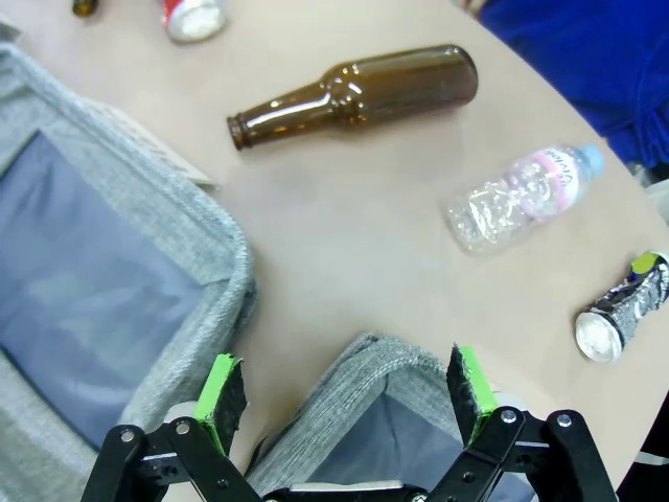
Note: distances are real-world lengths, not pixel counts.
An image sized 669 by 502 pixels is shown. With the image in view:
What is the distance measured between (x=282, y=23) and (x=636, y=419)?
1.827 feet

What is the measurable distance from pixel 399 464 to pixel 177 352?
0.625 ft

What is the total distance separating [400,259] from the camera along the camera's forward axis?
28.5 centimetres

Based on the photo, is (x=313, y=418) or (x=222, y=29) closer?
(x=313, y=418)

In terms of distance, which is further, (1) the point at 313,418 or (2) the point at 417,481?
(2) the point at 417,481

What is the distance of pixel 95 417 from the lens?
0.759ft

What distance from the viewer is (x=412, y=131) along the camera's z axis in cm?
30.0

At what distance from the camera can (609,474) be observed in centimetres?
29.5

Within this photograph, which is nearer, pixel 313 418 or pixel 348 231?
pixel 313 418

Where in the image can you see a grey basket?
(367, 361)

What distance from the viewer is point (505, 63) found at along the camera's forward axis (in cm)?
32.9

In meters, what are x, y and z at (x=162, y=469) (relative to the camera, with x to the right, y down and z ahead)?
(-0.046, 0.056, 0.084)

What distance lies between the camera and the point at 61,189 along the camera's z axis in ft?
0.81

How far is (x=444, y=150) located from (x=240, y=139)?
167 mm

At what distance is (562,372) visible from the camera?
0.30 meters

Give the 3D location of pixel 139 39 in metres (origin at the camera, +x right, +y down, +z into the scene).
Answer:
(-0.179, -0.202, 0.275)

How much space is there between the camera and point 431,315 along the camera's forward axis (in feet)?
0.93

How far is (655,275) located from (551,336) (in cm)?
12.8
